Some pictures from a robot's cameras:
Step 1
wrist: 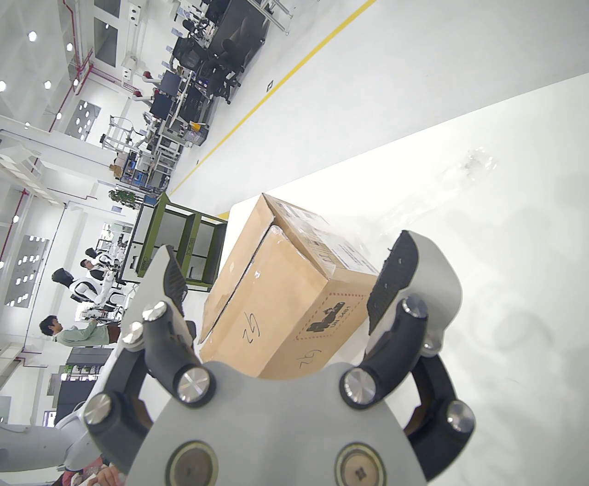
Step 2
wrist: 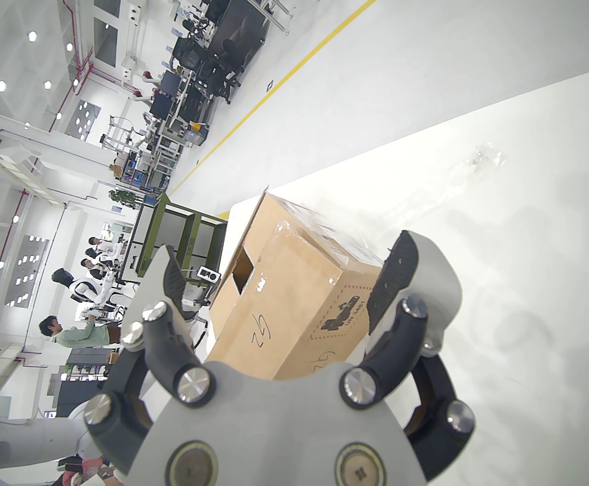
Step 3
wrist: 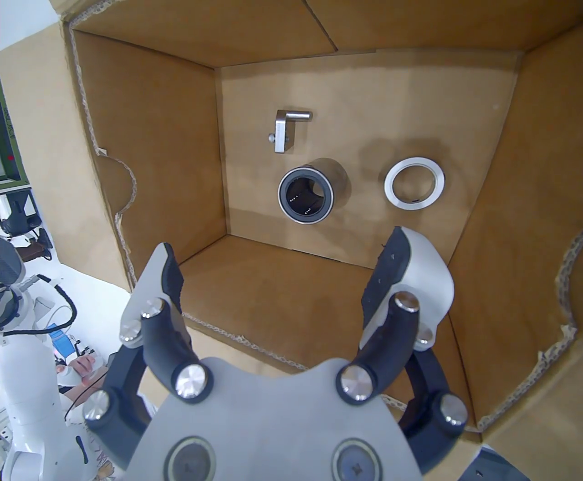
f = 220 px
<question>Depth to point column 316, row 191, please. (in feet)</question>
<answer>I'd estimate 0.8 ft.</answer>
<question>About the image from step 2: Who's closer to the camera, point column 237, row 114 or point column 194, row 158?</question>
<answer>The nearer one is point column 237, row 114.</answer>
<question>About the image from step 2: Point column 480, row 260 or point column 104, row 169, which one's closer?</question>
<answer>Point column 480, row 260 is the nearer one.</answer>
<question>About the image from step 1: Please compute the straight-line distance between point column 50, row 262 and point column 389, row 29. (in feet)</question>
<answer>Looks like 24.5 ft.</answer>
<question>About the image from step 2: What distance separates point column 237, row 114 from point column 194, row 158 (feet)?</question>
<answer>They're about 5.5 ft apart.</answer>
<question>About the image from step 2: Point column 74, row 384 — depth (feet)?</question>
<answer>It's about 13.0 ft away.</answer>
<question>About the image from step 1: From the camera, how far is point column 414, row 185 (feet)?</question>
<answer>Point column 414, row 185 sits about 1.2 ft away.</answer>
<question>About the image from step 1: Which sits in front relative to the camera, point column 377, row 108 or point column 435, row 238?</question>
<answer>That's point column 435, row 238.</answer>
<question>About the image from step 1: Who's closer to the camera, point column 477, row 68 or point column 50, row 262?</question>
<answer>point column 477, row 68</answer>
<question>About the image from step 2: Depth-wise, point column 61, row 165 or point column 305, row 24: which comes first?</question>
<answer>Point column 305, row 24 is closer to the camera.</answer>
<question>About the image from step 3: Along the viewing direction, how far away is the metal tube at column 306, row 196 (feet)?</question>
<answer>It's about 0.7 ft away.</answer>
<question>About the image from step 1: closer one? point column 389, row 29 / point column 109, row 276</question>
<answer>Point column 389, row 29 is closer to the camera.</answer>
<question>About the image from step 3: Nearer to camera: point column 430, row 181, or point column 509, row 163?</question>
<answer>Point column 509, row 163 sits closer.</answer>
